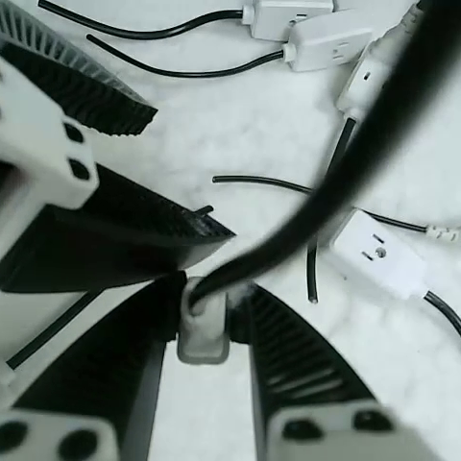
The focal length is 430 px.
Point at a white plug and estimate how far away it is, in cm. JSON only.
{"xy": [329, 40], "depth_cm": 25.8}
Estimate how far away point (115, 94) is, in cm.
12.6
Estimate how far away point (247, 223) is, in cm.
24.2
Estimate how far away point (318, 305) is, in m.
0.230
